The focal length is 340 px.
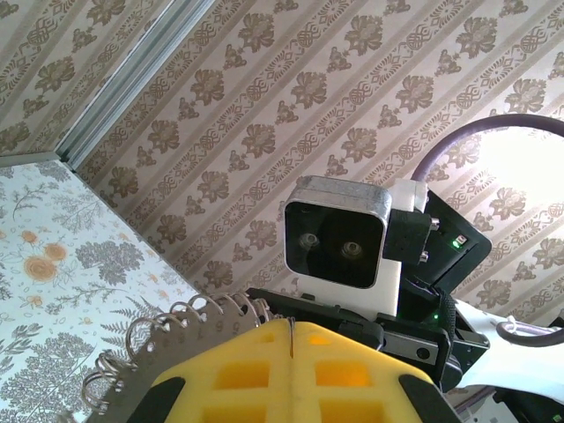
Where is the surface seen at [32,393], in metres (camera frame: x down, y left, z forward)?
(0.188, 0.263, 0.353)

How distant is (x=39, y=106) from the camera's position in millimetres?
547

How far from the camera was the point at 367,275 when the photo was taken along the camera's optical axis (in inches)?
6.04

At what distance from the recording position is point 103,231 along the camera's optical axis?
1.980ft

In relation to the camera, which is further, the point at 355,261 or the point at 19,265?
the point at 19,265

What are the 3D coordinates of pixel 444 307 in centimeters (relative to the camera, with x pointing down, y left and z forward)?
(6.6, -10.9, 23.4)

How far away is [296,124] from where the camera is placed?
66.2 centimetres

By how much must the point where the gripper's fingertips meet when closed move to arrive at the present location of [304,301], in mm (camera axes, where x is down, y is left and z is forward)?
(12, -8, 83)

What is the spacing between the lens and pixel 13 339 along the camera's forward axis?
0.375 meters

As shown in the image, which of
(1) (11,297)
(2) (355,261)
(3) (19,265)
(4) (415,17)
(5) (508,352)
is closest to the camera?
(2) (355,261)

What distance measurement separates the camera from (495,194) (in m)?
0.661

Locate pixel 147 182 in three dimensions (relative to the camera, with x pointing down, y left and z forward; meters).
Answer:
(-0.061, 0.289, 0.720)

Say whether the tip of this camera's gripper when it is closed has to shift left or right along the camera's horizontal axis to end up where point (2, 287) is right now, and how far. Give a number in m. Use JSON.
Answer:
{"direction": "left", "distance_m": 0.338}

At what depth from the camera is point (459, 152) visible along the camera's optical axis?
2.125 feet

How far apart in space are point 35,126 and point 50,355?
395mm

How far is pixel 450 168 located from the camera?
2.154ft

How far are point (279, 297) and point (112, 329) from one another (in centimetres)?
40.5

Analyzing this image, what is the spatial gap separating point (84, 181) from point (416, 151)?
69.1cm

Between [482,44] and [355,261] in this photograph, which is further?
[482,44]

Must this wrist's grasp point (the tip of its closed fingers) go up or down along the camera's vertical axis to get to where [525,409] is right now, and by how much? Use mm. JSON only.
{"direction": "down", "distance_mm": 186}

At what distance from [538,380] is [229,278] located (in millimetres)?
568

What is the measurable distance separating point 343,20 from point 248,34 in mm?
172

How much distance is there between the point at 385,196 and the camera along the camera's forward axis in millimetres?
143

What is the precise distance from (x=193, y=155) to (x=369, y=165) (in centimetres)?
35.2

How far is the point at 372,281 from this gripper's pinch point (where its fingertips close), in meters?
0.072

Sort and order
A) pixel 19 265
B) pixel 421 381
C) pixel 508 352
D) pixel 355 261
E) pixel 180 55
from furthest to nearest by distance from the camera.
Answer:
pixel 180 55 > pixel 19 265 > pixel 508 352 > pixel 355 261 > pixel 421 381

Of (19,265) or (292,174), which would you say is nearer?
(19,265)
